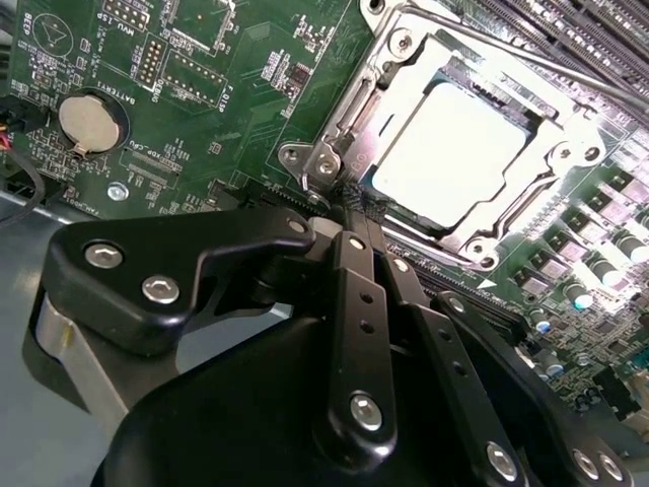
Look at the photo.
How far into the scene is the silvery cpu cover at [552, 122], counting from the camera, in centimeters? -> It's 13.3cm away.
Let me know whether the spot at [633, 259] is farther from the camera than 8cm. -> yes
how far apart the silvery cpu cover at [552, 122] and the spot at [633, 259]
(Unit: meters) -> Roughly 0.072m in a straight line.
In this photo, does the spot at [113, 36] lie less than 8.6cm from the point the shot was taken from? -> no
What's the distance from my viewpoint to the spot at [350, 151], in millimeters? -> About 139mm.
